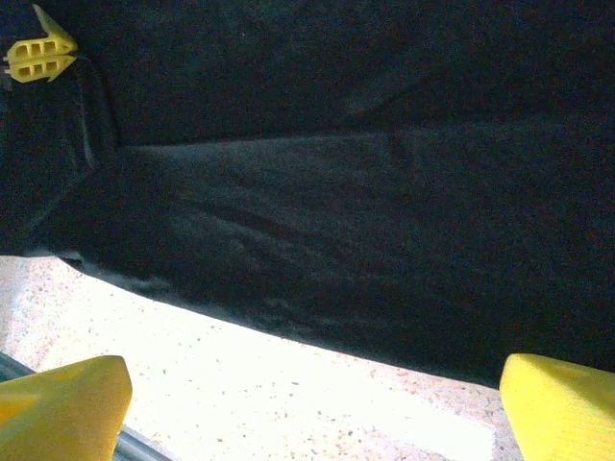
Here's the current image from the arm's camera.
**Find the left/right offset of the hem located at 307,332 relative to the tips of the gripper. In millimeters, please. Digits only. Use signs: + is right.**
-3

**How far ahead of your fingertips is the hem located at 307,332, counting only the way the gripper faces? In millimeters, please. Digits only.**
131

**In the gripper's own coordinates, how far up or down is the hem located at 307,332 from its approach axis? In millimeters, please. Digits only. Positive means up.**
-100

